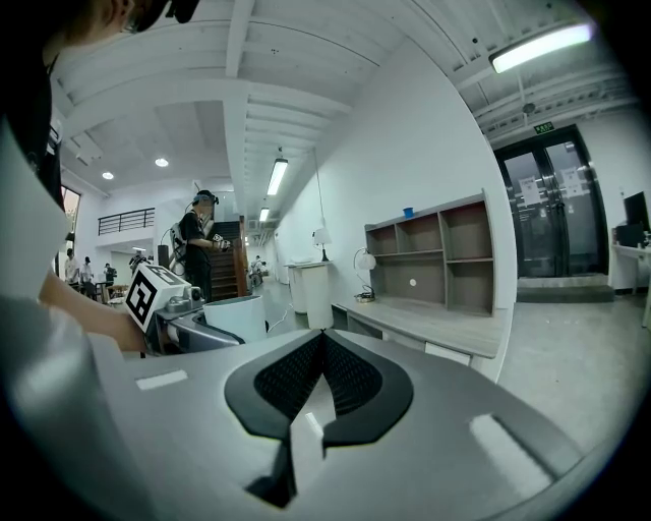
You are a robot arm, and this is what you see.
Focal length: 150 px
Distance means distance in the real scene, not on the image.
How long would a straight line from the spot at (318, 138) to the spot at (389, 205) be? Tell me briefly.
I get 1.72 metres.
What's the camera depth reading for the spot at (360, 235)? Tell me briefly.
I'd estimate 1.51 metres.
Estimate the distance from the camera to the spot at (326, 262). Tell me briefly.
I'd estimate 1.64 metres.
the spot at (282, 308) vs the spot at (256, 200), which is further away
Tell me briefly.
The spot at (256, 200) is further.
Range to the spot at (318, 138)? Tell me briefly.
I'd estimate 1.99 metres.
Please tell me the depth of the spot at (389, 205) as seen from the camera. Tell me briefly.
Maybe 1.15 metres.
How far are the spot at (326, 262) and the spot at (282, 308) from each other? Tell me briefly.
1.31 metres or so.
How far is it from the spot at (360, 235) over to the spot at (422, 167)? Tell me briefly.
0.83 metres
